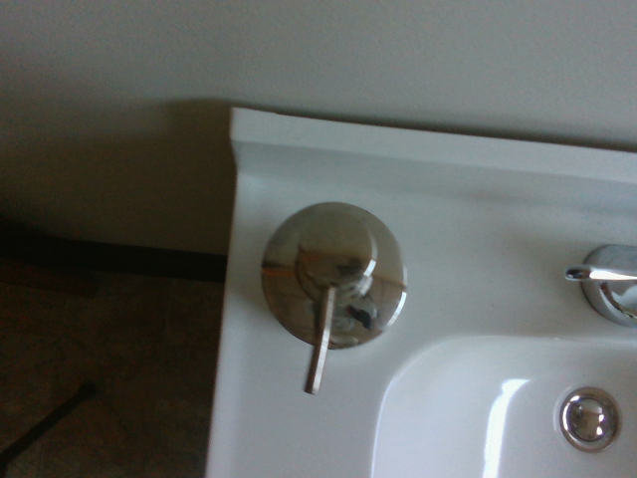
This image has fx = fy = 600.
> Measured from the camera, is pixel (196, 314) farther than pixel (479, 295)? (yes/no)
Yes.
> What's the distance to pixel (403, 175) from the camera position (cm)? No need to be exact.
About 39cm from the camera.
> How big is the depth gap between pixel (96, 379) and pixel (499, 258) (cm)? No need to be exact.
It's 81cm deeper.
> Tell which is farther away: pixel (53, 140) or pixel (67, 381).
Looks like pixel (67, 381).
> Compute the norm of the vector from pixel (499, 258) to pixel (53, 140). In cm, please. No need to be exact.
It's about 37cm.
